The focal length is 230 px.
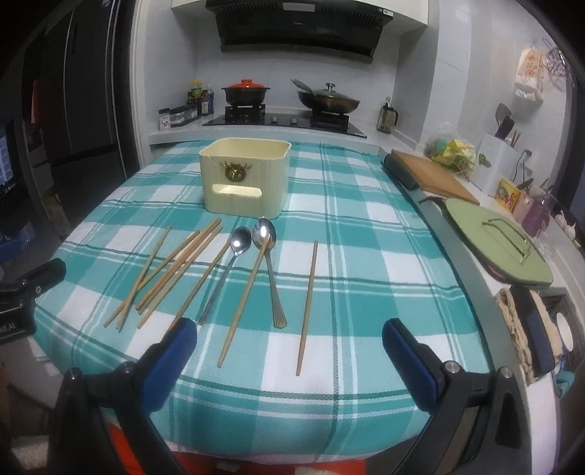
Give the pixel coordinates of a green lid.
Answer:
(501, 252)

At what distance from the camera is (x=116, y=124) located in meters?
0.67

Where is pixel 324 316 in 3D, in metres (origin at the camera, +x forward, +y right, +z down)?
(0.278, 0.047, 0.082)

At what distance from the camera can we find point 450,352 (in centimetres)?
23.2

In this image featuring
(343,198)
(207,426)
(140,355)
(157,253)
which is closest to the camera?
(207,426)

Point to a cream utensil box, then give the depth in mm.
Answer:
(245, 175), 365 mm

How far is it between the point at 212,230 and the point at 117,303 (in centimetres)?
21.3

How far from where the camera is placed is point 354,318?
0.909ft

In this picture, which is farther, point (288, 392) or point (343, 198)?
point (343, 198)

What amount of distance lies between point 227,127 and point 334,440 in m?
1.01

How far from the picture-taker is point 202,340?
236 mm

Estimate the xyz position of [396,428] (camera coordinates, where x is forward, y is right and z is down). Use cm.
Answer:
(16.6, 11.7, 19.1)

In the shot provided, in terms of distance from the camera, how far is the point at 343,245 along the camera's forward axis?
38.7cm

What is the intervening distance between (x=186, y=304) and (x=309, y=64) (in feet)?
4.64

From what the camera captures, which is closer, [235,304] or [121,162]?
[235,304]

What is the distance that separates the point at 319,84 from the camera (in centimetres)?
107.4

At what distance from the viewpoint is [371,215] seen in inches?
18.48

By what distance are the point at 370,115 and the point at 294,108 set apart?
489 mm

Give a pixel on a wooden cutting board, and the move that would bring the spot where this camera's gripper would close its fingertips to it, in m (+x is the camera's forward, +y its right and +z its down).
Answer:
(431, 175), offset (0.405, 0.419, -0.263)

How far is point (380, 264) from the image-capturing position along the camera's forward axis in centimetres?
35.8

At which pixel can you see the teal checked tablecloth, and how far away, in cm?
(373, 255), 37.2 cm
